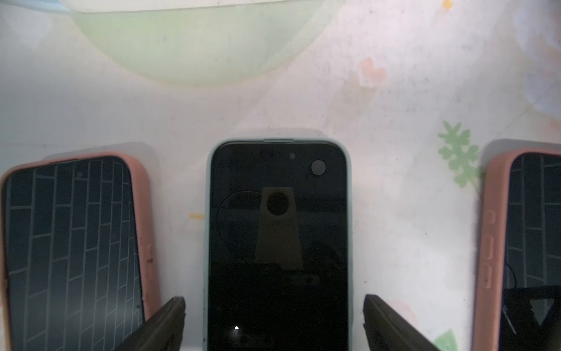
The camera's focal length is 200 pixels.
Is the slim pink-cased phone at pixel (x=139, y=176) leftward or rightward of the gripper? Left, no doubt.
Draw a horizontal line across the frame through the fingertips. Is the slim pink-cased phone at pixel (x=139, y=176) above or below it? The slim pink-cased phone at pixel (x=139, y=176) appears above the fingertips in the frame.
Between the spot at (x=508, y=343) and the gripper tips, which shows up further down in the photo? In the photo, the spot at (x=508, y=343) appears further down.
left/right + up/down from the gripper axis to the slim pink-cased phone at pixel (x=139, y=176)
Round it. The gripper should go 7 centimetres to the left and 5 centimetres up.
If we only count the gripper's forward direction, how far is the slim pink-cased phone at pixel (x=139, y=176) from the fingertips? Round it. Close to 3 centimetres.
